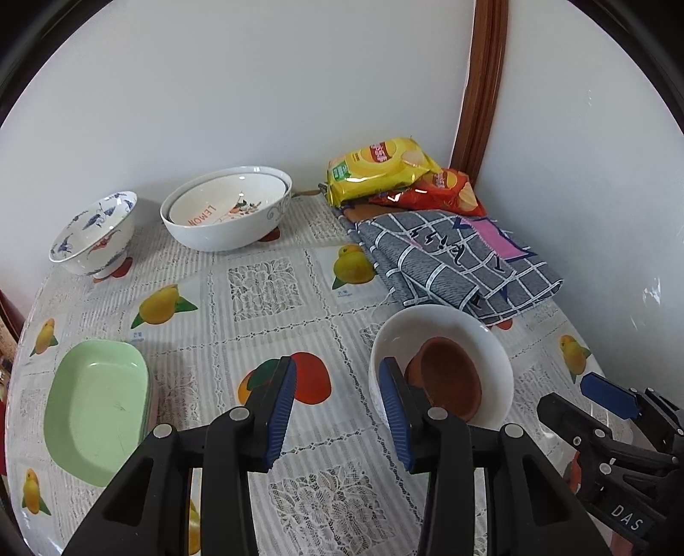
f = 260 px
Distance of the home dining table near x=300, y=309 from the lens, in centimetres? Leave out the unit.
27.9
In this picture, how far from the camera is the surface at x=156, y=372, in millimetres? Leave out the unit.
211
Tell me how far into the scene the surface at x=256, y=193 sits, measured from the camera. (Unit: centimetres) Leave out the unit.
39.3
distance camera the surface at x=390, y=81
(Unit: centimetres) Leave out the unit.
37.2
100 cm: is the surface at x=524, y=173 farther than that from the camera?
no
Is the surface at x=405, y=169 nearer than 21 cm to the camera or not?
no
